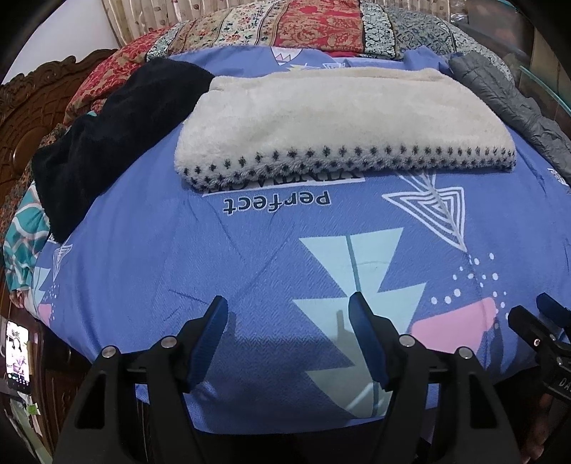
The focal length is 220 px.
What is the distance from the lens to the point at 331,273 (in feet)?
0.547

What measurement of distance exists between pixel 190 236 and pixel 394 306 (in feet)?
0.618

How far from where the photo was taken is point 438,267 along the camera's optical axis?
0.493ft

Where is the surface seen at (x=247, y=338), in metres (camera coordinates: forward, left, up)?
(0.147, 0.028, -0.069)

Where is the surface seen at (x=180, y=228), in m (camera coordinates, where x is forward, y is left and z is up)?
(0.207, 0.108, 0.015)

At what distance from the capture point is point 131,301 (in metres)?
0.174

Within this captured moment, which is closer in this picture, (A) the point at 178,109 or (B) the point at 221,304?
(B) the point at 221,304

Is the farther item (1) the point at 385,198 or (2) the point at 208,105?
(2) the point at 208,105

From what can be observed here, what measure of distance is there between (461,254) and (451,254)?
0.012 meters

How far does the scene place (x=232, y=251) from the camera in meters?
0.186

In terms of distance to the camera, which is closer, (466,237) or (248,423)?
(248,423)

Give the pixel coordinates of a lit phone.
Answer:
(15, 351)

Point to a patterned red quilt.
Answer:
(303, 25)

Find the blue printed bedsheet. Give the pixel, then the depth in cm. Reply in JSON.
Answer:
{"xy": [178, 250], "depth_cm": 19.4}

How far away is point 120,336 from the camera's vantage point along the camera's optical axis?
15.7 centimetres

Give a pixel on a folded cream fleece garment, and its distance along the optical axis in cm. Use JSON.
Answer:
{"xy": [335, 121], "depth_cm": 19.4}

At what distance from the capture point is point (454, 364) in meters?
0.056

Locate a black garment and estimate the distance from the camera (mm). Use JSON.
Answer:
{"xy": [118, 131], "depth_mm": 291}

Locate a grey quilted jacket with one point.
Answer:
(506, 96)

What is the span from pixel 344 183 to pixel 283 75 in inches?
9.86

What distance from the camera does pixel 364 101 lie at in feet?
0.667

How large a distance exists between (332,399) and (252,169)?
0.677ft

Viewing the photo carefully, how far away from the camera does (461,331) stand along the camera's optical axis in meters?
0.119
